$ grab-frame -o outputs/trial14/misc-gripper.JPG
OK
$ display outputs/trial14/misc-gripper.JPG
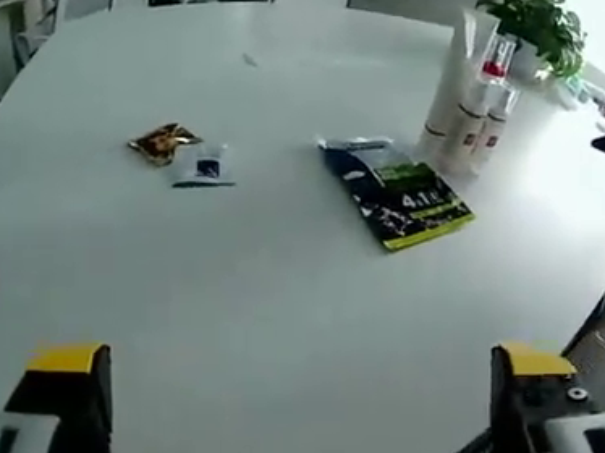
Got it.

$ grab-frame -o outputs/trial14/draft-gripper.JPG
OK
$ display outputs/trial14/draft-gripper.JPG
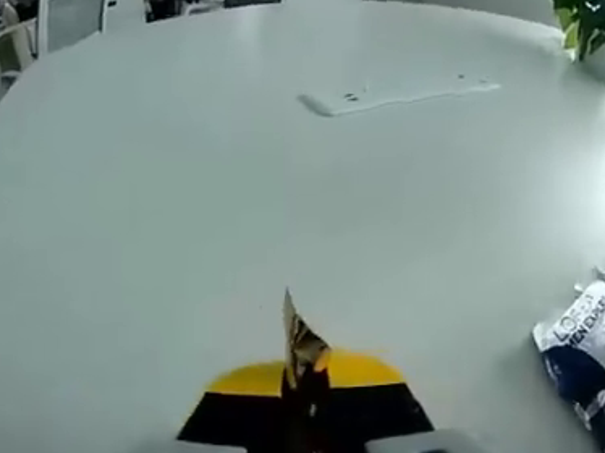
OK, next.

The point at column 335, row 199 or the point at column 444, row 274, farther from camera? The farther one is the point at column 335, row 199.
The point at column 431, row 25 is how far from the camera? 65.0 centimeters or so.
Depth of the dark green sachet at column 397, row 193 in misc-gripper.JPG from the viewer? Roughly 32.3 centimeters from the viewpoint.
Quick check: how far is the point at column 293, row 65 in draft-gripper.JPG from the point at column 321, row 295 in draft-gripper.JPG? About 32.7 centimeters apart.
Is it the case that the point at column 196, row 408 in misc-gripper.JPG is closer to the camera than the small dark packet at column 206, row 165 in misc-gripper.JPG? yes
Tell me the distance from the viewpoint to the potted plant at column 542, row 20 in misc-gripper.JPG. The potted plant at column 542, row 20 in misc-gripper.JPG sits about 68.3 centimeters away.
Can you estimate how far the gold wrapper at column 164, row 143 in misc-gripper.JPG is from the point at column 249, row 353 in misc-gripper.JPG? It comes to 24.1 centimeters.
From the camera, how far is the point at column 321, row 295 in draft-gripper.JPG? 18.0 centimeters.
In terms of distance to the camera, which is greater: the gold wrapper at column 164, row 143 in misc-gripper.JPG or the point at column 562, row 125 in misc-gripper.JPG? The point at column 562, row 125 in misc-gripper.JPG is further away.
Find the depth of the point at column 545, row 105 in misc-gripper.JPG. 70.1 centimeters.
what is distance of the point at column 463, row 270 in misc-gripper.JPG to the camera 27.0 centimeters or so.
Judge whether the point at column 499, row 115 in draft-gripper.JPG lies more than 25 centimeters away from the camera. yes
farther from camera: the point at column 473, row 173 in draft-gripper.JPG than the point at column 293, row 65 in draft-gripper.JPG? no
